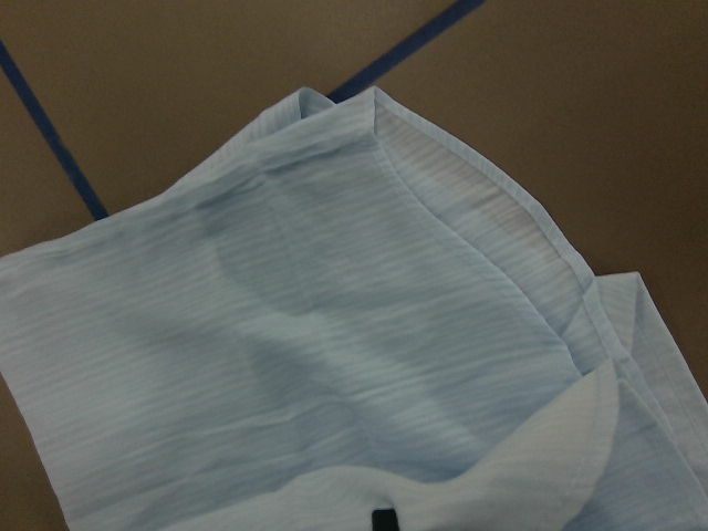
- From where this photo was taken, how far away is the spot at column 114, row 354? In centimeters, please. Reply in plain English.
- Its depth is about 33 cm.
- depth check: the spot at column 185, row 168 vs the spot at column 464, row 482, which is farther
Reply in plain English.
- The spot at column 185, row 168 is deeper.
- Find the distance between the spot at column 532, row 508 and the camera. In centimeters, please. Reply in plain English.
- Depth: 20 cm.
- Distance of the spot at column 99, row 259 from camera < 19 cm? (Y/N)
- N
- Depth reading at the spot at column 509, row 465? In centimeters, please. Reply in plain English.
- 21 cm, roughly.
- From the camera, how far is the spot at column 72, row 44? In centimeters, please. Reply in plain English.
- It's 33 cm away.
